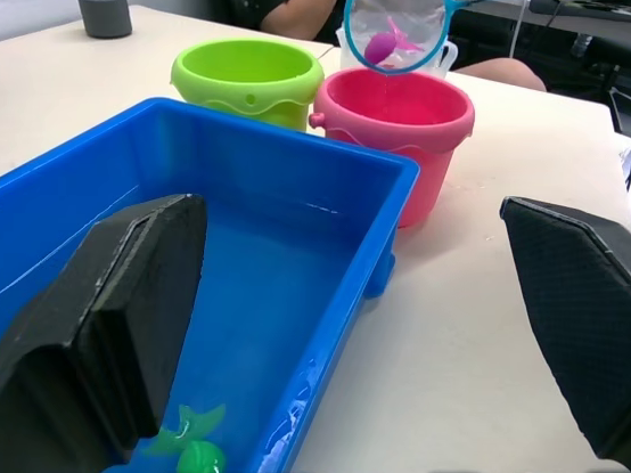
> camera to the pink fish seen at (x=385, y=43) distance pls
Round it. Reply in plain English.
About 33 centimetres from the camera.
> Pixel (x=63, y=184) or pixel (x=121, y=402), which one's closer? Reply in plain English.
Pixel (x=121, y=402) is the nearer one.
> What's the range from the camera to pixel (x=432, y=128)? Round it. Reply in plain English.
Estimated at 30 centimetres.
> How far off is pixel (x=353, y=0) from whoever took this picture? Round it. Reply in plain English.
About 33 centimetres from the camera.
> Is pixel (x=165, y=179) less than 70 centimetres out from the lens?
yes
> Pixel (x=617, y=243) or pixel (x=261, y=121): which one is nearer the camera? Reply in plain English.
Looks like pixel (x=617, y=243).
